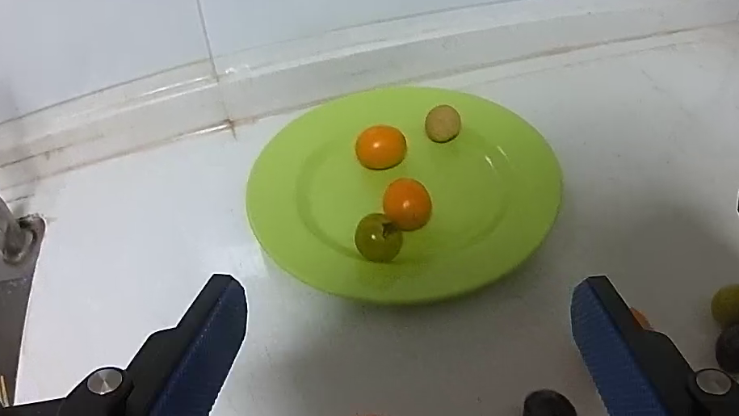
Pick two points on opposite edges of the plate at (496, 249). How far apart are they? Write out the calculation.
True size ≈ 21.5 cm
Edges: (245, 195), (562, 195)
Size in the image = 562 − 245 = 317 px
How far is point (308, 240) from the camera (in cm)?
30.4
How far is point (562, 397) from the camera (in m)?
0.206
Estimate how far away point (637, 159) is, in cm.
37.4
